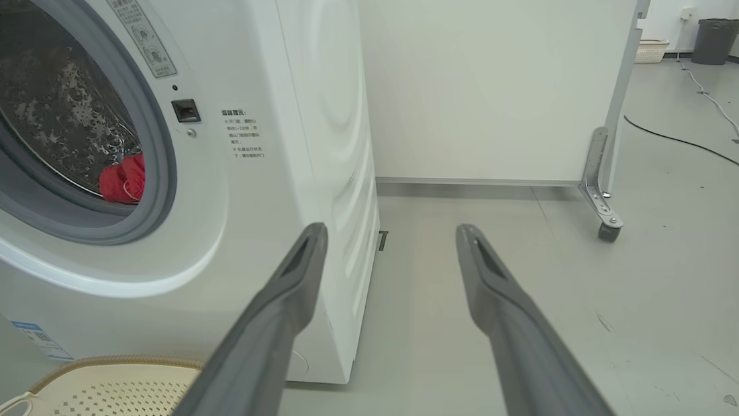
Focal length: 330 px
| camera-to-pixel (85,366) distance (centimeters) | 45 |
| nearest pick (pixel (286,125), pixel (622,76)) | pixel (286,125) |
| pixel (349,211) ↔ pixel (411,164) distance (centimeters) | 44 |
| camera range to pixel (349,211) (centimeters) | 52 |
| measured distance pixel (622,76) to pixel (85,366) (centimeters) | 112 |
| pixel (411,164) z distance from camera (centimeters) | 91 |
